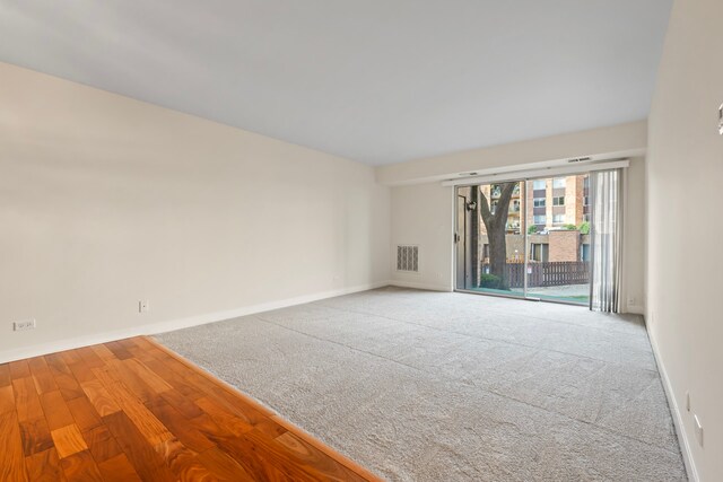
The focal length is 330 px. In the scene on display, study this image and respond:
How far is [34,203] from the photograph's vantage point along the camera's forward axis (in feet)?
10.0

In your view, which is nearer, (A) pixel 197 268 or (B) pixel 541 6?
(B) pixel 541 6

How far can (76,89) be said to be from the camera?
129 inches

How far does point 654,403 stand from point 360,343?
230cm

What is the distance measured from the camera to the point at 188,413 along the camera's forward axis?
2.09m

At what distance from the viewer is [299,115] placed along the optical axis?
13.3 feet

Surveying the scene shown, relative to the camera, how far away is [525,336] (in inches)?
142

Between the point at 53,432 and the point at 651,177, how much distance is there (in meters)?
5.46

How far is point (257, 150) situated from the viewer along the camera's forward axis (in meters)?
4.80

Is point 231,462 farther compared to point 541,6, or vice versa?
point 541,6

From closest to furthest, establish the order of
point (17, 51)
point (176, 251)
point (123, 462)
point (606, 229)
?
point (123, 462) < point (17, 51) < point (176, 251) < point (606, 229)

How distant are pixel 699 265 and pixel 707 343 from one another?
346 millimetres

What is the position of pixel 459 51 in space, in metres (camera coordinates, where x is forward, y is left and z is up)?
(2.61, -0.77, 1.49)

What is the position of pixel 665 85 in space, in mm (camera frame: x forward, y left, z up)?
(2473, -2271, 1163)

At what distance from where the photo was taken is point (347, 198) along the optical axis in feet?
20.5

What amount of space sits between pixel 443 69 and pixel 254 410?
3.06 meters

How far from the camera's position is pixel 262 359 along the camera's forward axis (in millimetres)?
3010

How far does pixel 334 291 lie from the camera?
19.7ft

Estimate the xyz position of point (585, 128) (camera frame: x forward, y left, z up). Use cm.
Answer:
(445, -301, 151)

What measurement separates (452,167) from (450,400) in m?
4.38

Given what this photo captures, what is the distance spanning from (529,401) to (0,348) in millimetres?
4316

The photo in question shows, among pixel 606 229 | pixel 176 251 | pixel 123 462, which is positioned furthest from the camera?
pixel 606 229

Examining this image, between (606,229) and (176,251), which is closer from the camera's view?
(176,251)
